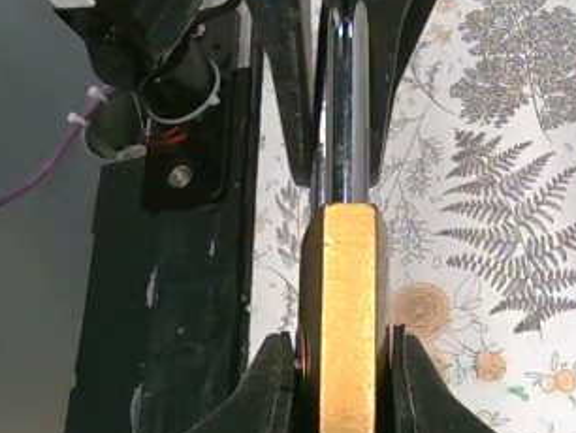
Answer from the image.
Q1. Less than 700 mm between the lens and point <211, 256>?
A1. yes

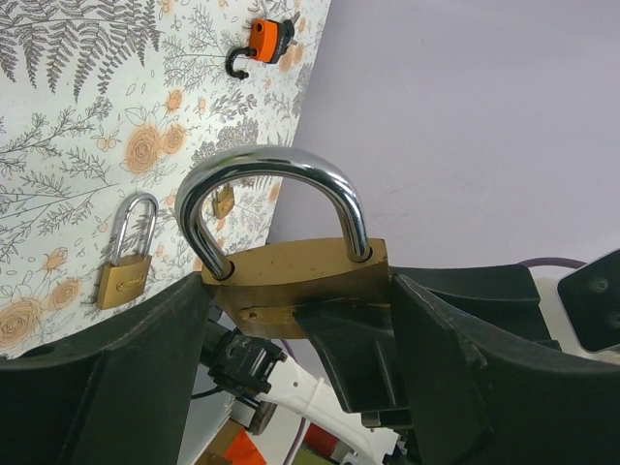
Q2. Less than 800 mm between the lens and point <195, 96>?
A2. yes

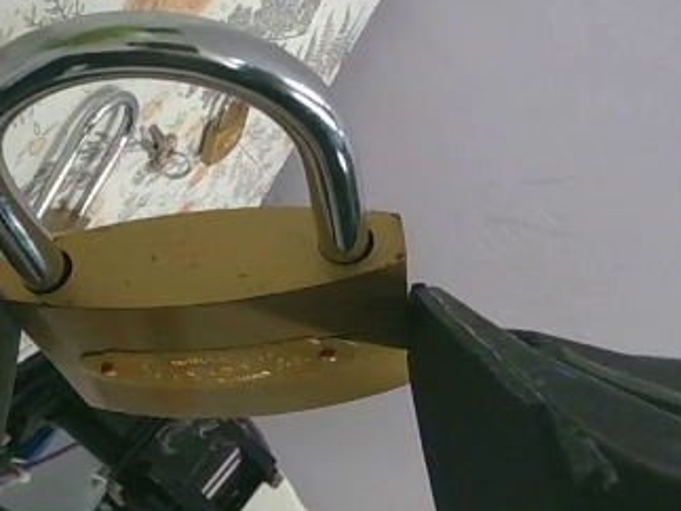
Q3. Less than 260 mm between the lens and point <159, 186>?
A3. no

